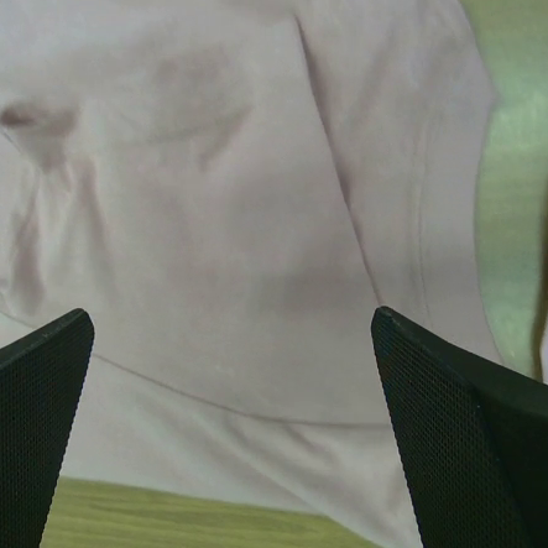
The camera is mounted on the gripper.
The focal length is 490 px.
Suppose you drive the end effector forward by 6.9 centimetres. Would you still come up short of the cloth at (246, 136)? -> yep
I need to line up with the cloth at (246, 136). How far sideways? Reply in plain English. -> Relative to the jaws, the side-to-side position of the cloth at (246, 136) is 0.6 centimetres to the right.
